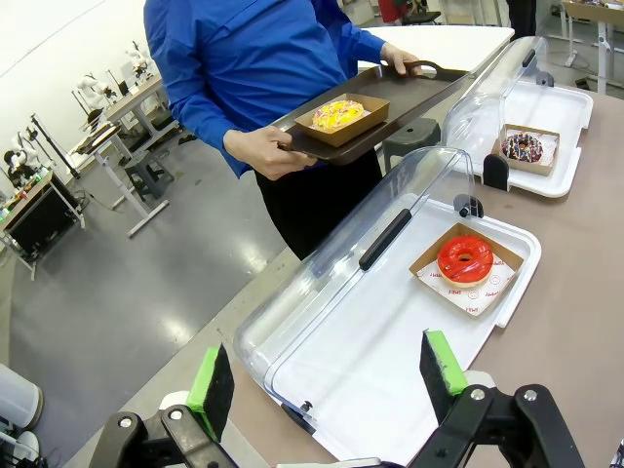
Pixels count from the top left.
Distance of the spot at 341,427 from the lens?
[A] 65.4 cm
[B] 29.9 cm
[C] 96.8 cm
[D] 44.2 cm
[D] 44.2 cm
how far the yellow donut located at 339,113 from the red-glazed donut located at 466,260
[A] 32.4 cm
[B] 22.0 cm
[A] 32.4 cm
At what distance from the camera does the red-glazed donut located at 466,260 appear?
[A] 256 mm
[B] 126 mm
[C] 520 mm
[C] 520 mm
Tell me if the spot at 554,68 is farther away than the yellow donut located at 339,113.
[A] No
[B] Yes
[B] Yes
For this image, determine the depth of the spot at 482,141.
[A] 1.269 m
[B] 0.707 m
[B] 0.707 m
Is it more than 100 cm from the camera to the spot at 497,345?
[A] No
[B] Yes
[A] No
